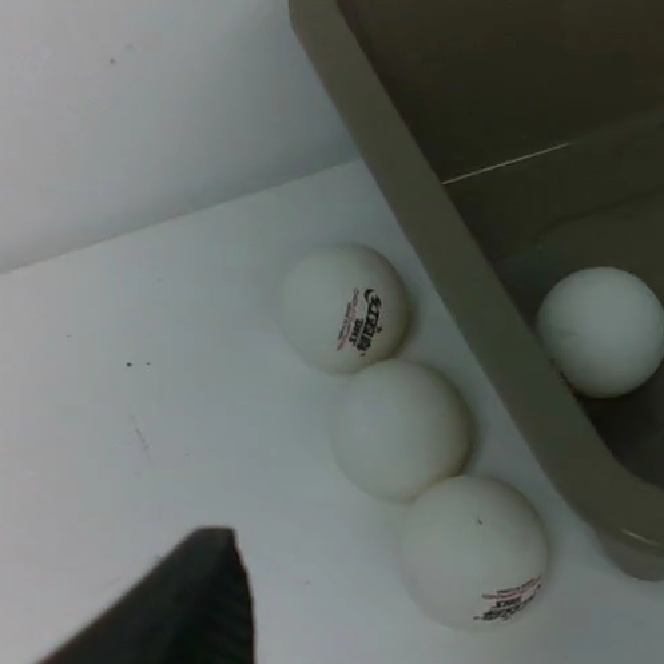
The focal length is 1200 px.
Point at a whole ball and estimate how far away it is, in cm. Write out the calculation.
Location: (404, 420)
Edges: (338, 464), (458, 393)
Apparent size = √((458 − 338)² + (464 − 393)²) = 139 px
Physical size ≈ 3.8 cm
Depth = focal length × physical size / apparent size = 1200 × 3.8 / 139 = 32.8 cm
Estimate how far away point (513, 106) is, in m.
0.408
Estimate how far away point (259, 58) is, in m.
0.387
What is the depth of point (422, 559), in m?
0.306
